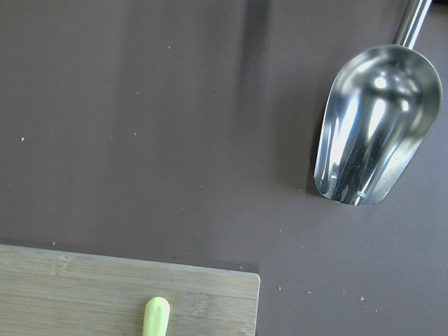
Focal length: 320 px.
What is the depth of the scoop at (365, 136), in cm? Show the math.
Physical size ≈ 20.1 cm
Edge pixels: (334, 199), (421, 27)
Apparent size = sqrt((421 - 334)^2 + (199 - 27)^2) = 193 px
Depth = focal length * physical size / apparent size = 320 * 20.1 / 193 = 33.3 cm
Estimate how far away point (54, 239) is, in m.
0.323
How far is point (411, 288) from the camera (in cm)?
31.7
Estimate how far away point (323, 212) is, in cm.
32.2
